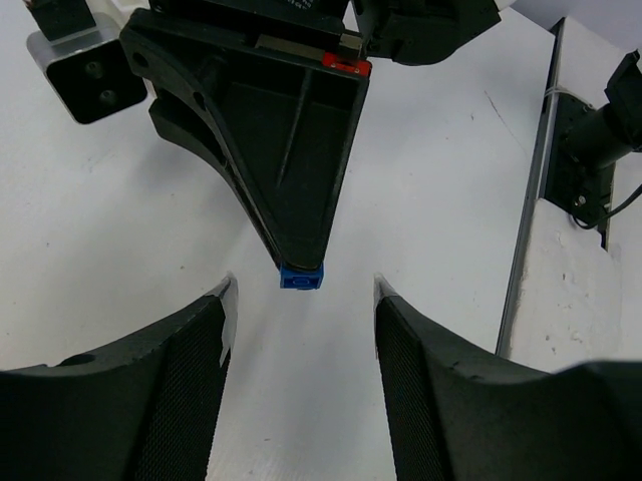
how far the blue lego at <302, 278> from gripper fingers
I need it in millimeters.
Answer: 5 millimeters
